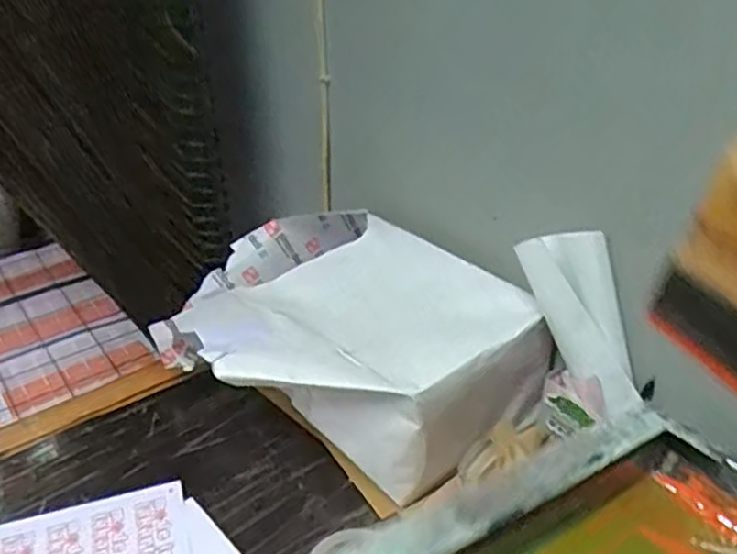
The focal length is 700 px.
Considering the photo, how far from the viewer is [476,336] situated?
0.742 metres

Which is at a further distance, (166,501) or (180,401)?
(180,401)

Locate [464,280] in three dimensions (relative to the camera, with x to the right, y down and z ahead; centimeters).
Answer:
(11.4, 0.4, 83.6)

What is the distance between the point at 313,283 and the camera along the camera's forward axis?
91.7cm

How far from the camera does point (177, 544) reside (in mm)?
724

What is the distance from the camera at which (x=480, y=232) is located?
3.830 ft

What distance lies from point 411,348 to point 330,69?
0.423 meters

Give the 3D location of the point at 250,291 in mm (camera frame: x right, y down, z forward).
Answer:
(-154, 19, 919)

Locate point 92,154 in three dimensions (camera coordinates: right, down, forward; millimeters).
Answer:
(-378, -167, 961)

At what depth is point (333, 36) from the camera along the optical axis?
929 millimetres

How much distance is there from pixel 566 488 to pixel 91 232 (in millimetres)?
864

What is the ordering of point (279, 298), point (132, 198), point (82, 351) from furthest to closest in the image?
1. point (82, 351)
2. point (132, 198)
3. point (279, 298)

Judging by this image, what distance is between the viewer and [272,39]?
1.166 meters

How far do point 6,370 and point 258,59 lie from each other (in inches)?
36.77

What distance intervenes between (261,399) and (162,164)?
0.397 m

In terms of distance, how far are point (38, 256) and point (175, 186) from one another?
43.81 inches

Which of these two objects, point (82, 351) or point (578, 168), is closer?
point (578, 168)

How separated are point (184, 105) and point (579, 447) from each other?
79.3cm

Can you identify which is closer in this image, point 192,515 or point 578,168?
point 192,515

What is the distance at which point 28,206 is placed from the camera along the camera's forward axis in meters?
1.010

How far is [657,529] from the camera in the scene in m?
0.500

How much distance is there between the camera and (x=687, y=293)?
0.273m

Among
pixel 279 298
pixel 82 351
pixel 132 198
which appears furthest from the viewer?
pixel 82 351
